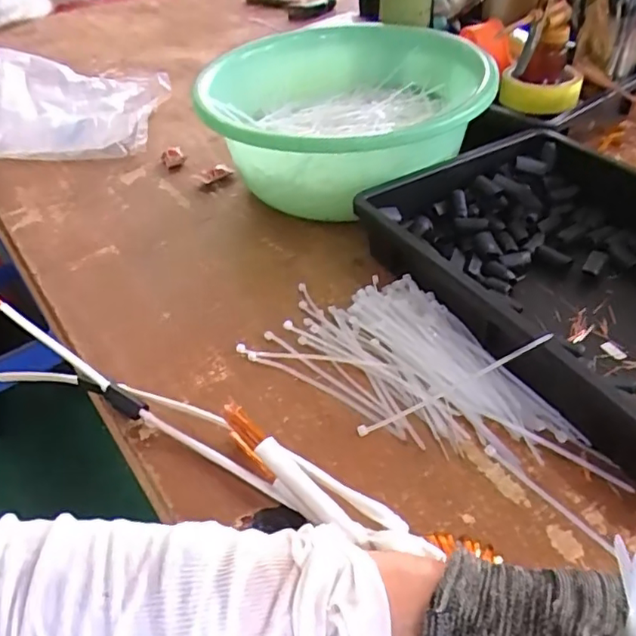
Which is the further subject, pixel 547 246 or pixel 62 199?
pixel 62 199

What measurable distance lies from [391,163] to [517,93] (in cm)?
27.3

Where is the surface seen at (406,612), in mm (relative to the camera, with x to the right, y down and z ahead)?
(34, 114, 223)

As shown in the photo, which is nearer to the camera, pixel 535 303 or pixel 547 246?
pixel 535 303

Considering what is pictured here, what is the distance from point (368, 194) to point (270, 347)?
0.182 meters

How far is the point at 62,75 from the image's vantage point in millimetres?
766

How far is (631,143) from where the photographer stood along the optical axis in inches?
27.77

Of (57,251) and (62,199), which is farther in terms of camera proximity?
(62,199)

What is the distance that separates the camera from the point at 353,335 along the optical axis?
48.2cm

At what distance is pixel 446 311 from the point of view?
0.471m

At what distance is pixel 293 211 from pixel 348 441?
309mm

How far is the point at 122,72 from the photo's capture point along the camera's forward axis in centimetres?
97.5

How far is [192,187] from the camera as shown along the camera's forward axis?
68.5 centimetres

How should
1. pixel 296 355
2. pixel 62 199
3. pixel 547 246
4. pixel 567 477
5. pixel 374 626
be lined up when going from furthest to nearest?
1. pixel 62 199
2. pixel 547 246
3. pixel 296 355
4. pixel 567 477
5. pixel 374 626

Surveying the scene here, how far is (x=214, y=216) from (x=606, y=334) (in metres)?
0.419

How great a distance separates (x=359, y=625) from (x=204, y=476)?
7.54 inches

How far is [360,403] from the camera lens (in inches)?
16.93

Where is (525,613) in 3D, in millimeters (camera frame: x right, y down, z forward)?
(76, 108, 211)

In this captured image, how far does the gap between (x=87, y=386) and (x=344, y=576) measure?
28.0cm

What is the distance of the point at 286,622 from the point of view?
0.236m

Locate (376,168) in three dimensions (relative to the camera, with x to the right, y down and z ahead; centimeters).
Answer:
(5.5, -14.1, 54.5)

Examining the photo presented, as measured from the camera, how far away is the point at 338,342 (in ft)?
1.555

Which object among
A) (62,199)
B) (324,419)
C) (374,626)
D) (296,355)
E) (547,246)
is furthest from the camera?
(62,199)
